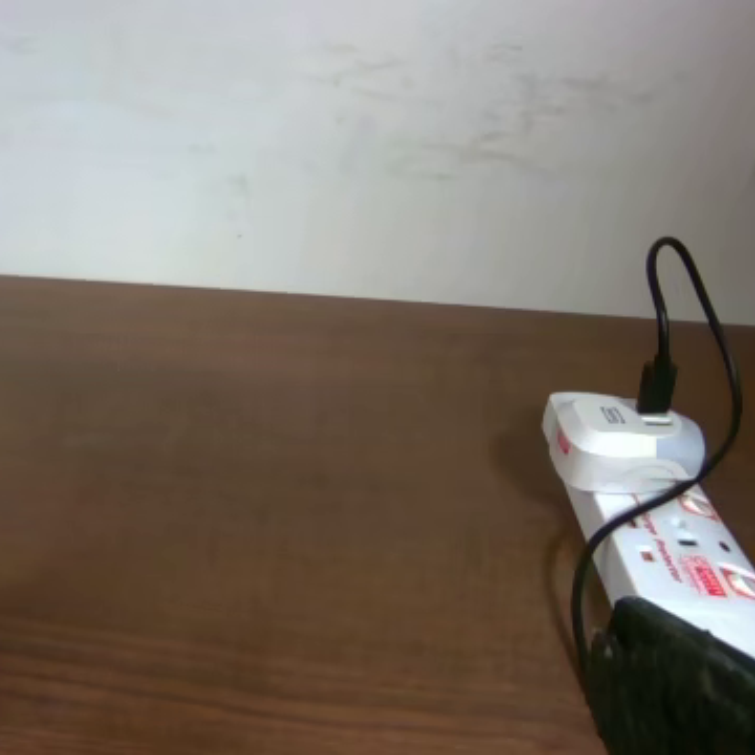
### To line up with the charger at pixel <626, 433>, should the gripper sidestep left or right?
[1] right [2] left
1

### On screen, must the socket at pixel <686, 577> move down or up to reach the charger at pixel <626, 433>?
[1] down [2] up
2

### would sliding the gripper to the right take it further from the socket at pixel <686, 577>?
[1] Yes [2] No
2

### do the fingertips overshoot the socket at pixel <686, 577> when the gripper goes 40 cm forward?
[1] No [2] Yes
2

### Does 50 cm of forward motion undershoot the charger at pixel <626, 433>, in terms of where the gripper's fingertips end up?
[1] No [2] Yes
1

